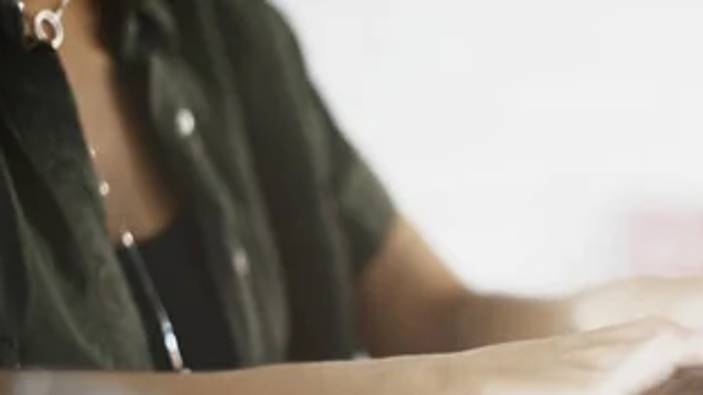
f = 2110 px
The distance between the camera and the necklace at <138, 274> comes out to 1152mm.
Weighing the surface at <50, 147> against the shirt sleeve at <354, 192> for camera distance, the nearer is the surface at <50, 147>.
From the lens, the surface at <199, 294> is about 1189mm away.
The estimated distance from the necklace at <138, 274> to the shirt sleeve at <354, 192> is 205mm.
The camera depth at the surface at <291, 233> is 1278mm.
